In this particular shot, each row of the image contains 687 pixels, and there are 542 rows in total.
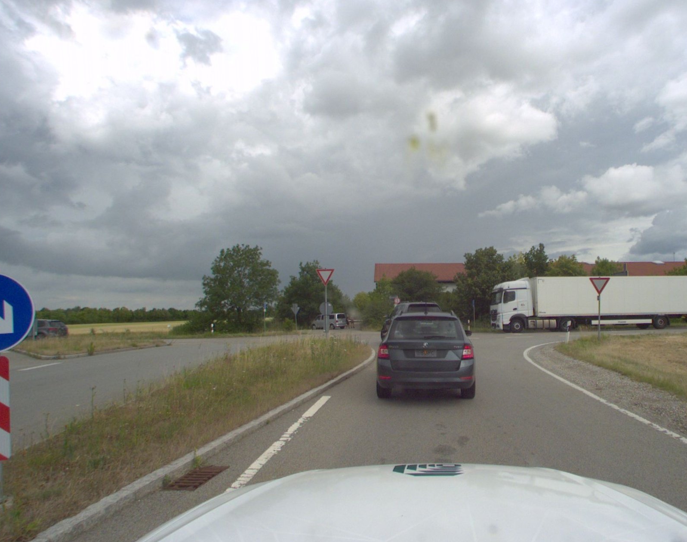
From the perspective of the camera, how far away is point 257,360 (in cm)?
1122

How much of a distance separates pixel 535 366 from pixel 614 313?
22.6m

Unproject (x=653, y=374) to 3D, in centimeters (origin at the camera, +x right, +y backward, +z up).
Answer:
(668, -783, -218)

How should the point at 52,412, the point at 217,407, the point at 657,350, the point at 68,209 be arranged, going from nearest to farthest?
the point at 68,209
the point at 217,407
the point at 52,412
the point at 657,350

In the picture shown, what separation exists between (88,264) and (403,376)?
13.3 feet

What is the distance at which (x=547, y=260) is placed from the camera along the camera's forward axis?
45282mm

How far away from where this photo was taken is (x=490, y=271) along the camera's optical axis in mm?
40243

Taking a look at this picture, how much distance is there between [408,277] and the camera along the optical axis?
48.2 m

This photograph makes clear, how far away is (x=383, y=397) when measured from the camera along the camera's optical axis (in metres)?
6.14

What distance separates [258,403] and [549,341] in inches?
585

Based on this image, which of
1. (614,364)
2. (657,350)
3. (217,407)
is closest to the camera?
(217,407)

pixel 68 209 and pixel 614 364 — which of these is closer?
pixel 68 209

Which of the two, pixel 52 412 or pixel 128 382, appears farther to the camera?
pixel 128 382

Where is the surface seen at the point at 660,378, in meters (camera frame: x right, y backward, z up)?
(6.66, -7.58, -2.19)

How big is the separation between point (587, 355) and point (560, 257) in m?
33.7

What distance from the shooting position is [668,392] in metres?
6.49

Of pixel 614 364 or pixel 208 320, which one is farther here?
pixel 208 320

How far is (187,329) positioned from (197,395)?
122 ft

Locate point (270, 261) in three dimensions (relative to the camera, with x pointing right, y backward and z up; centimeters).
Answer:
(-677, -4355, 78)

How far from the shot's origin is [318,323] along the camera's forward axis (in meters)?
54.7

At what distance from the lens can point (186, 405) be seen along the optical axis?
19.8 ft

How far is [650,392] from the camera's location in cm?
656

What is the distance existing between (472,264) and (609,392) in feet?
117
